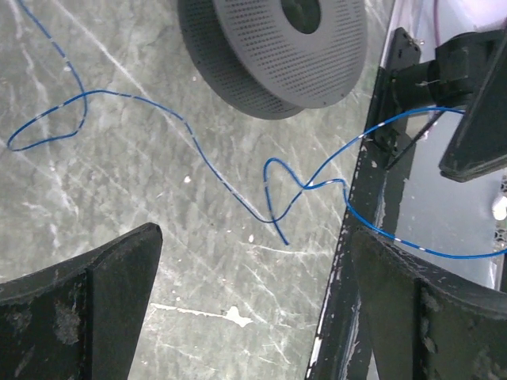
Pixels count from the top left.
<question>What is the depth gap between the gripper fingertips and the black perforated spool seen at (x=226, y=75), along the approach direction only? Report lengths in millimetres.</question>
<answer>Close to 227 mm.</answer>
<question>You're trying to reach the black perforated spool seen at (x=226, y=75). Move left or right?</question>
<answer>The black perforated spool seen at (x=226, y=75)? left.</answer>
